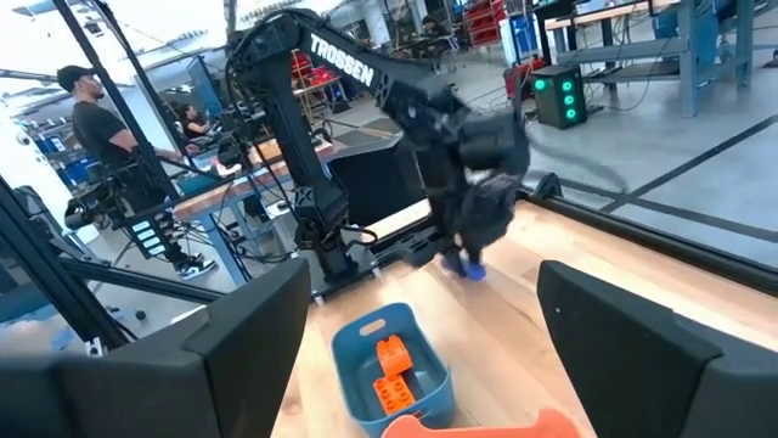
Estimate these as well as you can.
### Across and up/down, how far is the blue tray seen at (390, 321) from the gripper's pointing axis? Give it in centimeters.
You'd move 0.7 centimeters to the left and 23.7 centimeters down.

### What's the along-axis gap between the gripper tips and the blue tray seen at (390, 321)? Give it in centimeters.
Close to 30.9 centimeters.

